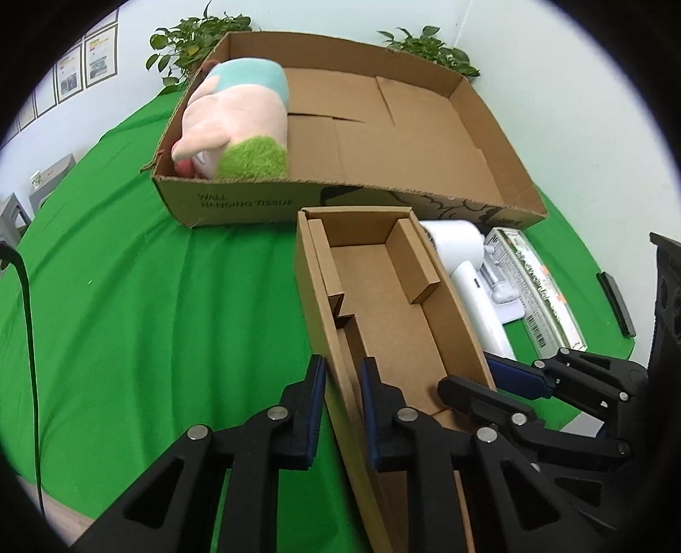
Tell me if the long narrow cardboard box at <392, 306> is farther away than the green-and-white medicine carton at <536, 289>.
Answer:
No
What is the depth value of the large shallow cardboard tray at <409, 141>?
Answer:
32.1 centimetres
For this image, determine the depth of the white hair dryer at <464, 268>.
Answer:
20.2 centimetres
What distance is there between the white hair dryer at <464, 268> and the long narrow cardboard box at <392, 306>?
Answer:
8.0 centimetres
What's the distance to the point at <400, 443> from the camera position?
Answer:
6.7 centimetres
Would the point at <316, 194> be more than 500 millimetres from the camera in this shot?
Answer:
No
